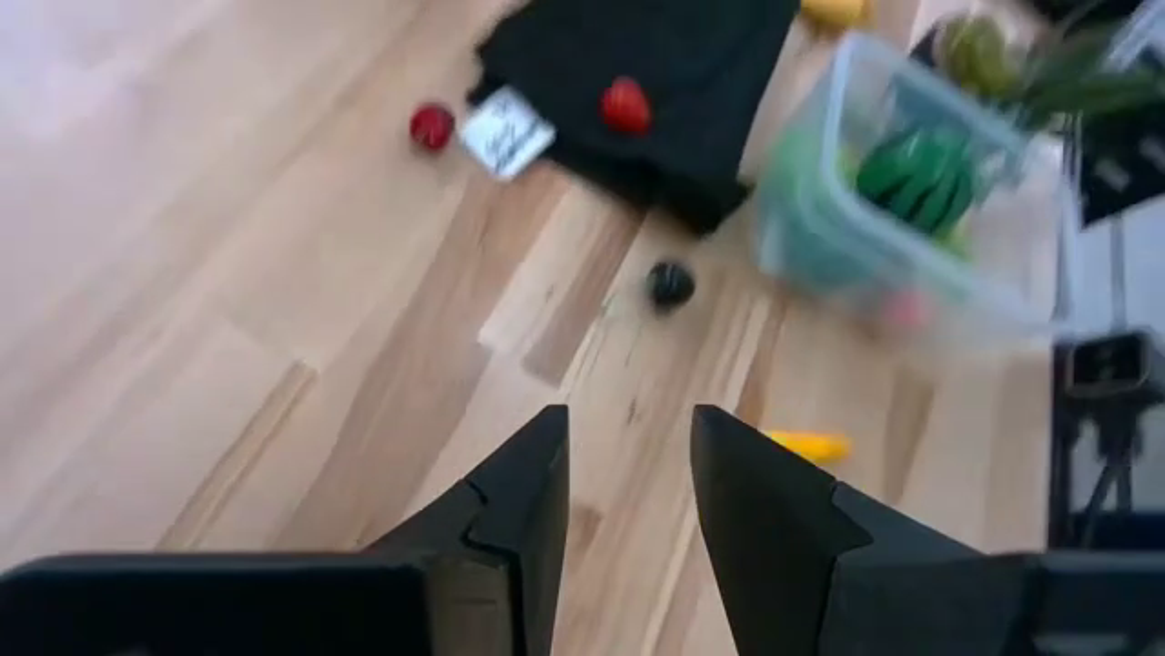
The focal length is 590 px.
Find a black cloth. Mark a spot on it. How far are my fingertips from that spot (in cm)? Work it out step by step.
Where the fingertips would meet: at (641, 436), depth ≈ 11.0 cm
Black cloth: at (678, 82), depth ≈ 35.3 cm
Ahead = object depth − fingertip depth = 35.3 − 11.0 = 24.3 cm
Right of the fingertips ≈ 4.5 cm
Down from the fingertips ≈ -16.9 cm
Distance = √(ahead² + right² + down²) = √(24.3² + 4.5² + (-16.9)²) = 29.9 cm
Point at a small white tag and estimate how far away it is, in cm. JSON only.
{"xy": [505, 133], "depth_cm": 30.3}
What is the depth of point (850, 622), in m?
0.055
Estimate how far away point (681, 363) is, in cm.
30.4
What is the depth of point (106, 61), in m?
0.244
